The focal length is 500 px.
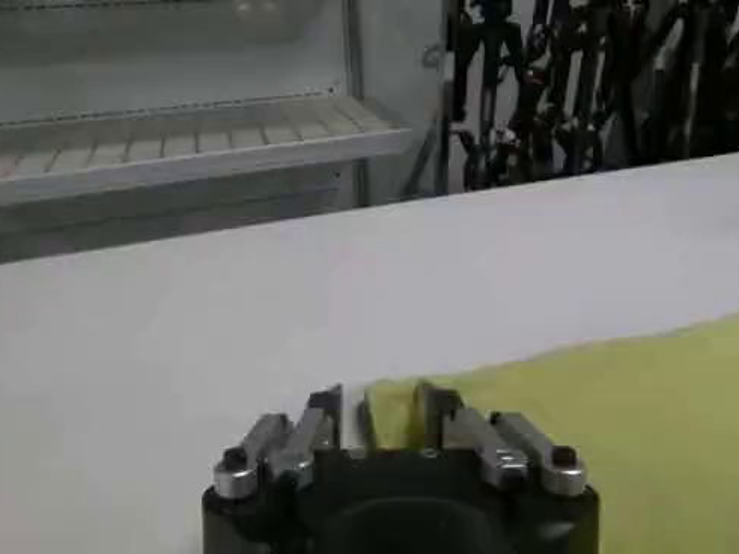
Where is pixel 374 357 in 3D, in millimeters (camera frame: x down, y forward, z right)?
(39, 243, 2)

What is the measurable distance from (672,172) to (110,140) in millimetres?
735

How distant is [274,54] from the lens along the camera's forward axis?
3.594 ft

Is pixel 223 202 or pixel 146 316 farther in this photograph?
pixel 223 202

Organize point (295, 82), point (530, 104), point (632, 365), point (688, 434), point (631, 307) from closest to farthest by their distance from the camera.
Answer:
point (688, 434) < point (632, 365) < point (631, 307) < point (530, 104) < point (295, 82)

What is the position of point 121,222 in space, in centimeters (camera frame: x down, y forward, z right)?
(-12.6, 112.1, -57.1)

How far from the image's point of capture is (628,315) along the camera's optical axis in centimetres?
26.8

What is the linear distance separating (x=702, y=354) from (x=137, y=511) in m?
0.257

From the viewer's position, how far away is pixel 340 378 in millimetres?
232

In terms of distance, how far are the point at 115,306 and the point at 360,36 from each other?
950 millimetres

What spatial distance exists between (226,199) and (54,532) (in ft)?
3.513

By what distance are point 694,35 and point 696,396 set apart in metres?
1.250

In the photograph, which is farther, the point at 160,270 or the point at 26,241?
the point at 26,241

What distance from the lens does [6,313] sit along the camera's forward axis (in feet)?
0.915

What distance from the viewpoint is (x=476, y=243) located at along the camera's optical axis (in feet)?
1.110

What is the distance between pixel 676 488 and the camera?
18.1 cm

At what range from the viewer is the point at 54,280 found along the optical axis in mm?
307

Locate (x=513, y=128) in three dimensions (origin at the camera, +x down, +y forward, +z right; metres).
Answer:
(-0.304, 1.031, 0.295)

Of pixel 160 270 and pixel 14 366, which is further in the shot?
pixel 160 270

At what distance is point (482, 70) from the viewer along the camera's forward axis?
101.9cm

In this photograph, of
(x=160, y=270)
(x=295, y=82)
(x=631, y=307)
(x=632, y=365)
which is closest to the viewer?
(x=632, y=365)

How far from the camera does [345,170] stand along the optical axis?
48.55 inches

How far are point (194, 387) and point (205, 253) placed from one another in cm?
12.9
